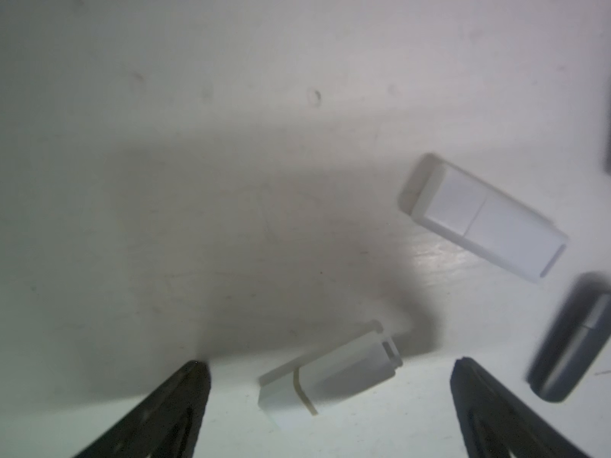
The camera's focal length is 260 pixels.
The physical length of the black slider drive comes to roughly 2 inches.
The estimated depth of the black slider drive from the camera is 4 inches.
